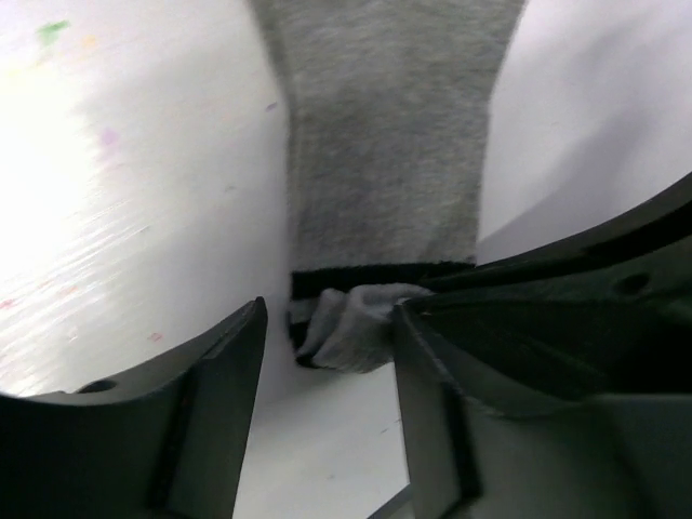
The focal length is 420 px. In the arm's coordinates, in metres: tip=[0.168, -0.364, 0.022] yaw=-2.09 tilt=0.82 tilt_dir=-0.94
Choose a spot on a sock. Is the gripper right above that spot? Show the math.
Sock: pixel (387, 80)
Where the gripper would land: (322, 308)
Error right in the picture ~ 0.028 m
Error up in the picture ~ 0.083 m
Picture right, in the arm's axes = (cos(yaw), sin(yaw)) = (cos(-2.09), sin(-2.09)) = (-0.496, -0.868)
Picture up, in the arm's axes = (-sin(yaw), cos(yaw)) = (0.868, -0.496)
Move = error right * picture right + error up * picture up = 0.028 * (-0.496, -0.868) + 0.083 * (0.868, -0.496) = (0.058, -0.065) m
Goal = tip + move = (0.168, -0.364) + (0.058, -0.065) = (0.226, -0.429) m
Distance to move = sqrt(0.058**2 + (-0.065)**2) = 0.087 m
Lined up (within 0.02 m)? 0.087 >= 0.02, so no
